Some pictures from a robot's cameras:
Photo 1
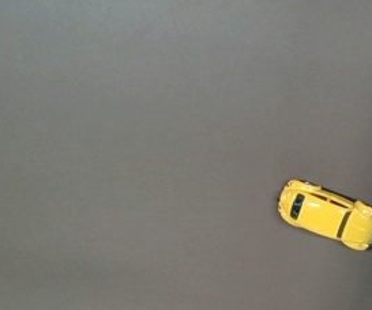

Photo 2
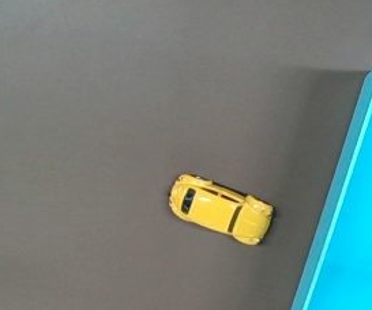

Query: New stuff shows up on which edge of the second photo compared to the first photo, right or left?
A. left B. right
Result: B
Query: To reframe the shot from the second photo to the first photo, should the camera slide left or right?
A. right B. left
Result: B
